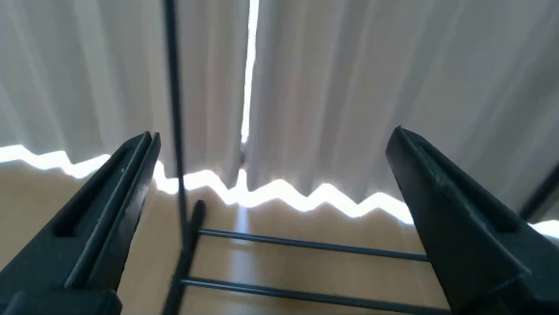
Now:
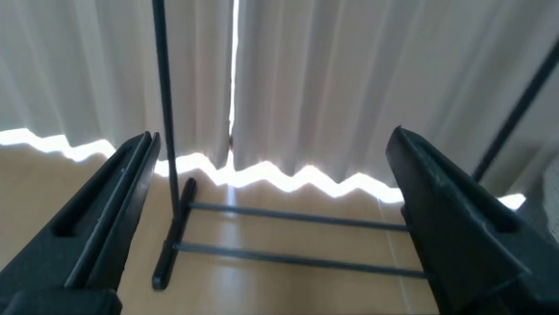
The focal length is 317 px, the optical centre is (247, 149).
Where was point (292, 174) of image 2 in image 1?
[307, 194]
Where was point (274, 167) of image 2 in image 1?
[289, 185]
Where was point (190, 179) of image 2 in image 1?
[199, 202]
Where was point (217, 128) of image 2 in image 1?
[229, 144]
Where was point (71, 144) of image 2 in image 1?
[72, 161]
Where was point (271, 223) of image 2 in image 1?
[287, 251]
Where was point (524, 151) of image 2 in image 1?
out of view
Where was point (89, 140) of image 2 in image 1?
[91, 155]
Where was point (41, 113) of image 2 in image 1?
[38, 128]
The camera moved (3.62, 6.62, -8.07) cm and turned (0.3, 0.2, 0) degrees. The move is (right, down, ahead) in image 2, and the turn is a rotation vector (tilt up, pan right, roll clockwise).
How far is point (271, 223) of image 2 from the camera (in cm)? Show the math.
Same point in image 1: (287, 251)
Lens distortion: small
Without the rotation = (287, 251) rotated by (-0.3, -0.2, 0) degrees = (286, 253)
Shift in y = 253 - 223 = 30 px
Pixels from centre = 253 - 149 = 104 px
Depth = (focal length × move down - pixels from centre × move ahead) / shift = (317 × 6.62 - 104 × (-8.07)) / 30 = (2098.54 - (-839.28)) / 30 = 2937.82 / 30 = 97.9 cm
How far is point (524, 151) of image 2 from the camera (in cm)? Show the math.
Same point in image 1: out of view, so can't triangulate
Estimated depth ≈ 94.7 cm
